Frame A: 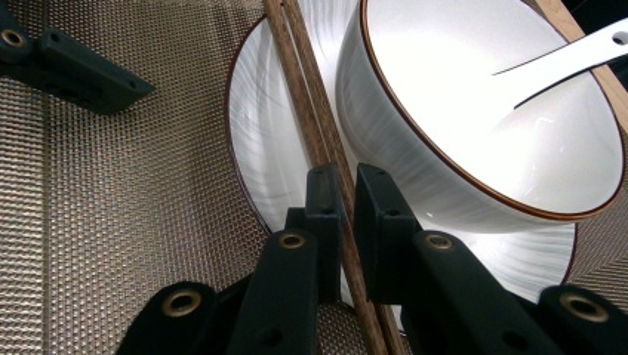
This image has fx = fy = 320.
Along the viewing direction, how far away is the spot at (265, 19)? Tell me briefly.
Looks like 14.7 cm.
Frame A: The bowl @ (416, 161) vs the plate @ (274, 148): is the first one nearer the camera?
Yes
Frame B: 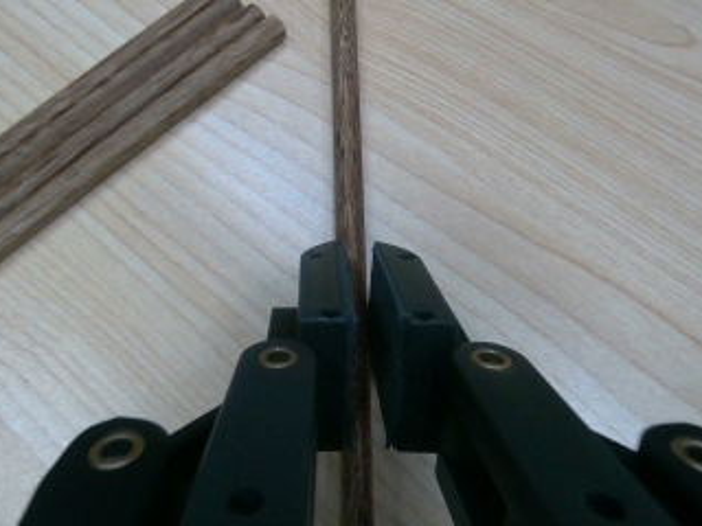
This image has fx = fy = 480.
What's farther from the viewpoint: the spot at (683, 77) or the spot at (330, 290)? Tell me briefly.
The spot at (683, 77) is further away.
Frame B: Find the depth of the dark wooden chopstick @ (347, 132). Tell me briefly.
About 13.2 cm from the camera.
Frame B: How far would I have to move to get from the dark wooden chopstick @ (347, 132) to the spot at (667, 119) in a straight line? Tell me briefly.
Roughly 9.6 cm in a straight line.
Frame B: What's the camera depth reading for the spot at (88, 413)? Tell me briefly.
The depth is 9.8 cm.
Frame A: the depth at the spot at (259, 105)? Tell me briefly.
I'd estimate 14.6 cm.
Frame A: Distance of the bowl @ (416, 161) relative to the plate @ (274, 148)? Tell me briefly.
Best guess: 6.9 cm.
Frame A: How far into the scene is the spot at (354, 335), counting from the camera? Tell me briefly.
About 13.2 cm from the camera.
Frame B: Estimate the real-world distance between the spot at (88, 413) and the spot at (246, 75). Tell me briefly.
Straight line: 10.0 cm.
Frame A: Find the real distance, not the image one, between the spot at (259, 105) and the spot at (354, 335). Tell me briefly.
Around 10.7 cm, point to point.
